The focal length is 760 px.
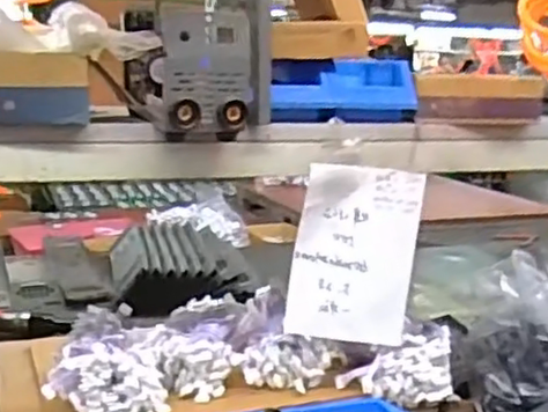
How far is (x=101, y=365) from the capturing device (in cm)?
84.3

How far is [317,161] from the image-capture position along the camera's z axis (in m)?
0.889

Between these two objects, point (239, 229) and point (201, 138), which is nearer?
point (201, 138)

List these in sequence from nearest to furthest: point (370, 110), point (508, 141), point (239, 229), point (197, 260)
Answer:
1. point (370, 110)
2. point (508, 141)
3. point (197, 260)
4. point (239, 229)

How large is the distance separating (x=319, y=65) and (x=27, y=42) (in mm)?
343

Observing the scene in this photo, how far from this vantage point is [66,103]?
2.471 feet

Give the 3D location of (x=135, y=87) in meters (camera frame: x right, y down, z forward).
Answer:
(-0.168, -0.144, 0.924)

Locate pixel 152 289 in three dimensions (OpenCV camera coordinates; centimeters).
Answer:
(-22.5, 15.5, 139.1)

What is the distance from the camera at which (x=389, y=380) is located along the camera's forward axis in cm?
92.2

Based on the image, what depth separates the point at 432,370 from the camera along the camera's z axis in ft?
3.035

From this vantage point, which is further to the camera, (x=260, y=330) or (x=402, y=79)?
(x=260, y=330)

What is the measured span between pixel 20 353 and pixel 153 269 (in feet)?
1.234

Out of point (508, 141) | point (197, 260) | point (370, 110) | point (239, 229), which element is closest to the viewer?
point (370, 110)

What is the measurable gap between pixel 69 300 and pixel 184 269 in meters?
0.226

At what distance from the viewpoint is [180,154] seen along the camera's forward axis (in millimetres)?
839

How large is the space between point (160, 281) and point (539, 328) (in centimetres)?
71.8

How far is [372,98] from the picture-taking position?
3.056 ft

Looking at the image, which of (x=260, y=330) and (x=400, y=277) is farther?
(x=260, y=330)

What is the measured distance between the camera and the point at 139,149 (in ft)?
2.662

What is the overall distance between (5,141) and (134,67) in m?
0.228

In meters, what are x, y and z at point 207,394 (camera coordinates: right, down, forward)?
(-0.081, 0.230, 0.920)

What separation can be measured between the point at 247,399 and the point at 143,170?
1.043ft

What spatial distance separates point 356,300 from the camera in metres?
0.927
